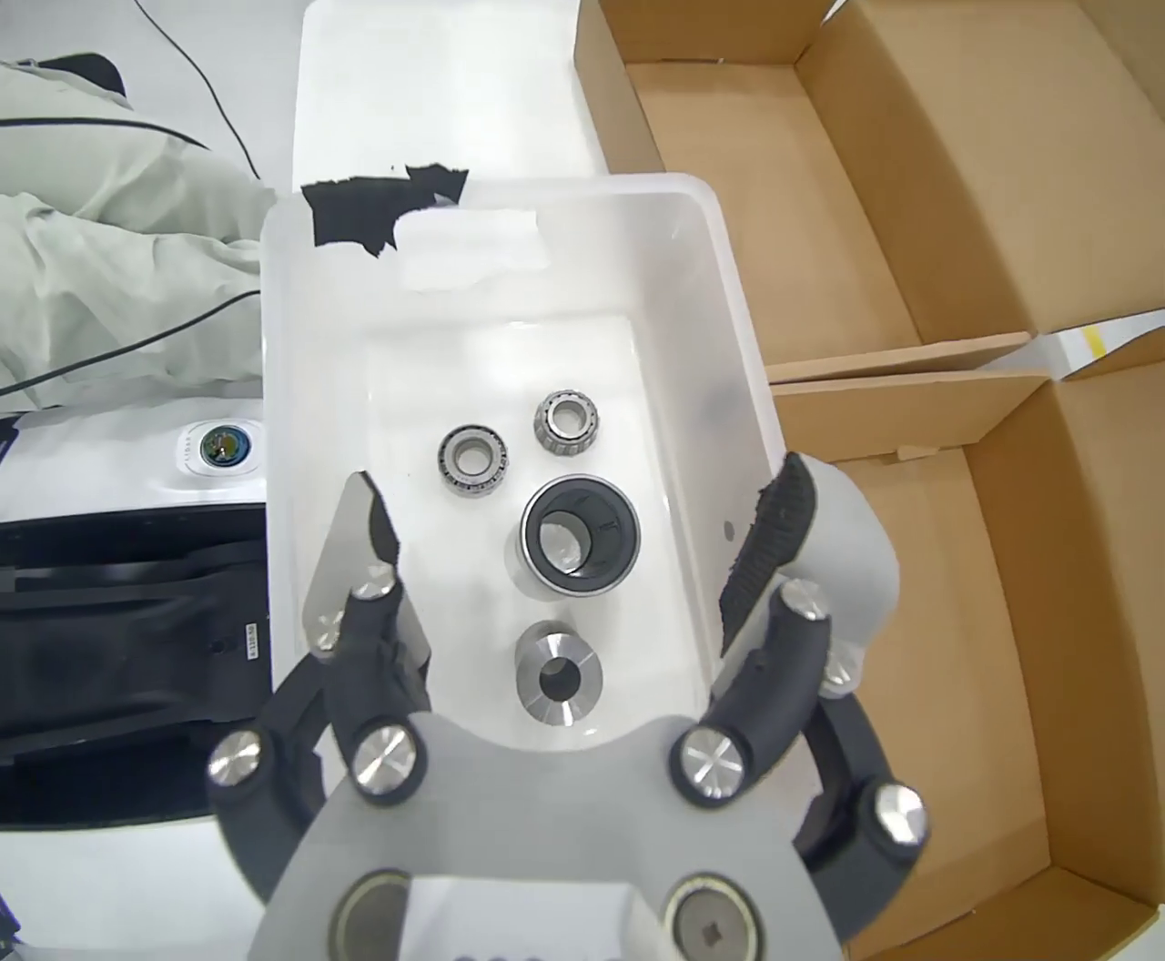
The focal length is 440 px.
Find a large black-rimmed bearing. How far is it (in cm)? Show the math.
Pixel: (580, 511)
Edges: (523, 516), (637, 554)
Size in pixels = sqrt((637 - 523)^2 + (554 - 516)^2) = 120 px
Actual size ≈ 5.1 cm
Depth = focal length * actual size / size in pixels = 440 * 5.1 / 120 = 18.7 cm
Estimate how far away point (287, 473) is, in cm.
14.9
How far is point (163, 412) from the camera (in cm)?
46.5
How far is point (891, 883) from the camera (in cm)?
5.6
